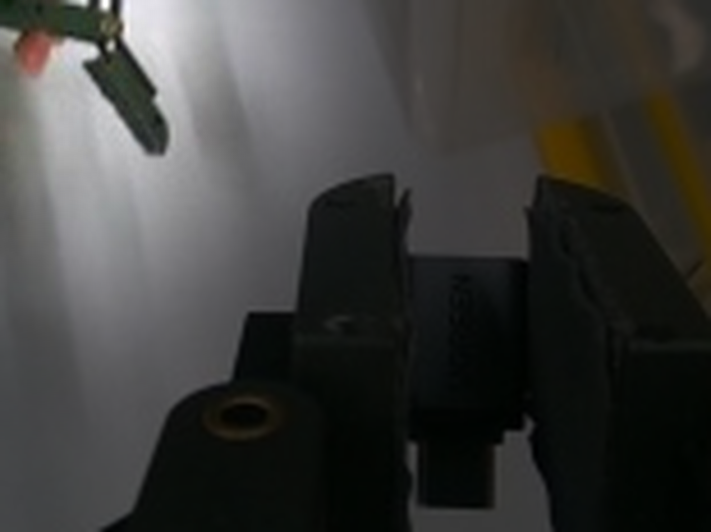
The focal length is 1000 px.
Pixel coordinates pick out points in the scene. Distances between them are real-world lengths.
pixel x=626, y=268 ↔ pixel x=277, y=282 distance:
31 centimeters.
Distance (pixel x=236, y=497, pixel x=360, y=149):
35 centimeters.
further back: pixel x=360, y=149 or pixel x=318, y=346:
Pixel x=360, y=149.
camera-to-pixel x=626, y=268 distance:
8 centimeters.
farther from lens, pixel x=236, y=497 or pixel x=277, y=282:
Pixel x=277, y=282.
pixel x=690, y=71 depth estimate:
16 centimeters.
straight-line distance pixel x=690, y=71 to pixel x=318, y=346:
11 centimeters.
